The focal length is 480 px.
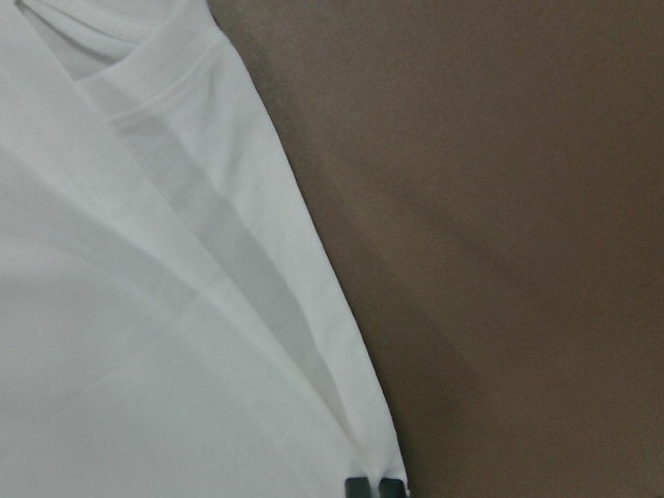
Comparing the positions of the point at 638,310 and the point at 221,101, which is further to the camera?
the point at 221,101

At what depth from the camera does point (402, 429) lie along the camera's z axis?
6.89 inches

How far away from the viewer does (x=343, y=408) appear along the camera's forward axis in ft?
0.547

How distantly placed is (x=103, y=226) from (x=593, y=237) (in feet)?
0.621

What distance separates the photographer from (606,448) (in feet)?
0.548

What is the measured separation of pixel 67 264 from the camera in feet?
0.637

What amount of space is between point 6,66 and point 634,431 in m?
0.288

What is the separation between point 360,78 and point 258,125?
0.146 feet

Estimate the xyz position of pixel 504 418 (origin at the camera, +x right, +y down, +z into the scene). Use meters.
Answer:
(0.061, 0.061, 0.172)

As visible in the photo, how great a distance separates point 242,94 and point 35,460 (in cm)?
16.5

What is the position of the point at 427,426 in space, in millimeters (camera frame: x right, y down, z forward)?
(34, 65, 174)

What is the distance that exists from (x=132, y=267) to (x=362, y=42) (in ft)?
0.424

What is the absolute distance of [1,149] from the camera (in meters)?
0.202

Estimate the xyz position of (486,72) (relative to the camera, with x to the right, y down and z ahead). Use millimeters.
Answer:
(59, -68, 187)

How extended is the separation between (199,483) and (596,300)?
0.161m

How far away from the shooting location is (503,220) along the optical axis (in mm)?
180

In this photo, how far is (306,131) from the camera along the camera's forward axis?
19.1 centimetres

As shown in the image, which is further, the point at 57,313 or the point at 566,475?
the point at 57,313

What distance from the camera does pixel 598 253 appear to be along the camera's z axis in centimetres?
17.5

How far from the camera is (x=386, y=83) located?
0.190 m

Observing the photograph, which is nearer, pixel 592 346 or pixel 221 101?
pixel 592 346
